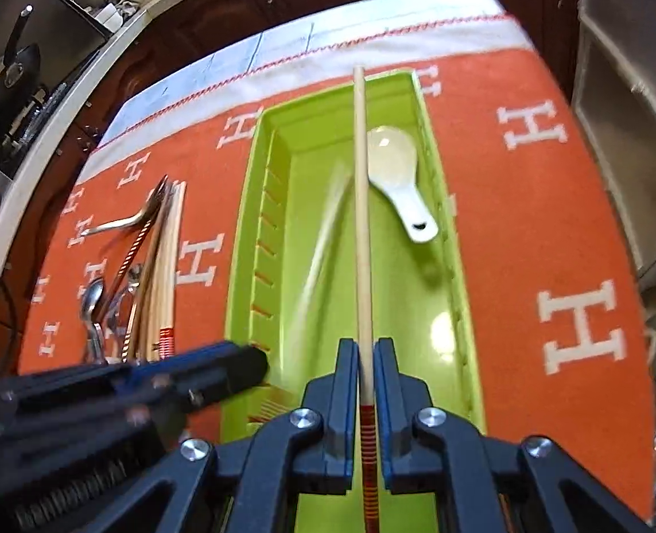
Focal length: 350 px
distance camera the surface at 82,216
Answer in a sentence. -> From the viewpoint of this photo, the surface at 82,216 is 41.0 cm away.
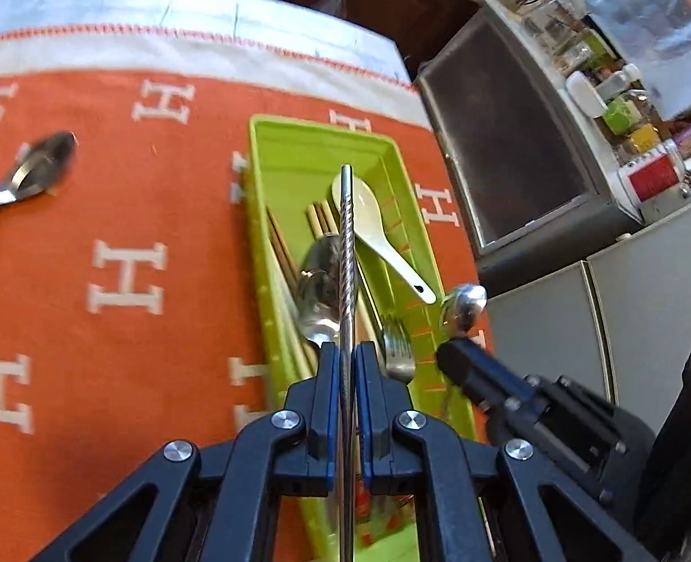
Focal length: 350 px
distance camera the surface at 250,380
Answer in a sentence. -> From the viewpoint of this photo, the surface at 250,380 is 19.5 cm away.
